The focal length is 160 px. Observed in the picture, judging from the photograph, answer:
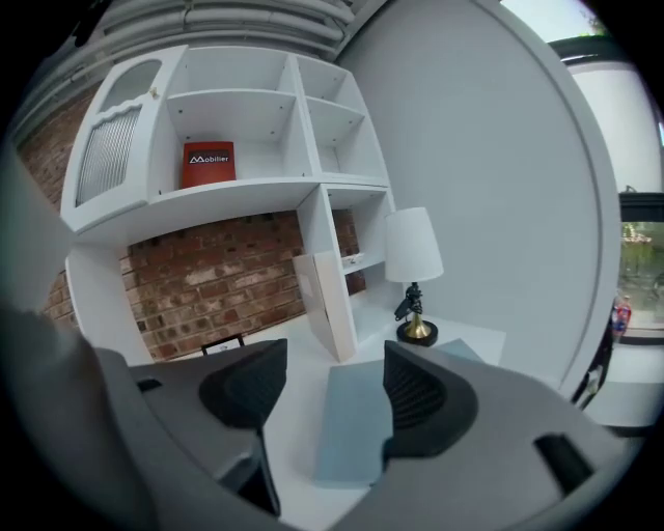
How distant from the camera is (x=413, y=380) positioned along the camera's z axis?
5.6cm

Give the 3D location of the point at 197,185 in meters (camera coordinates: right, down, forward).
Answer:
(-0.422, -0.248, 0.358)

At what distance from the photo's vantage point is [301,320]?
2.004 feet

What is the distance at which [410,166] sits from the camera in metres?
0.471

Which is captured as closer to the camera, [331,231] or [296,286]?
[331,231]

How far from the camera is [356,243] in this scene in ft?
2.730

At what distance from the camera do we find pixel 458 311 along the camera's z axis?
0.443 meters

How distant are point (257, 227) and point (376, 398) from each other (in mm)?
661

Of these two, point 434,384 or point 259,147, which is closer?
point 434,384

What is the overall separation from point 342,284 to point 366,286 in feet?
1.253

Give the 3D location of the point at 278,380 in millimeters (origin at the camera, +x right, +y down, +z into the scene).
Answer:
(-34, 69, 80)

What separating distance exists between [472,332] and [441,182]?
483 millimetres

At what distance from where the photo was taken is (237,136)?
1.417 ft

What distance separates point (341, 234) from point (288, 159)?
0.425 metres

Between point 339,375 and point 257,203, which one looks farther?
point 257,203

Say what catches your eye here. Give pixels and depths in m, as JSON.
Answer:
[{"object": "red sign", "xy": [209, 164], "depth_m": 0.369}]

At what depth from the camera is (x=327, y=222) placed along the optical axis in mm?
415

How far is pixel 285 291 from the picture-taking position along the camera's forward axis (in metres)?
0.653
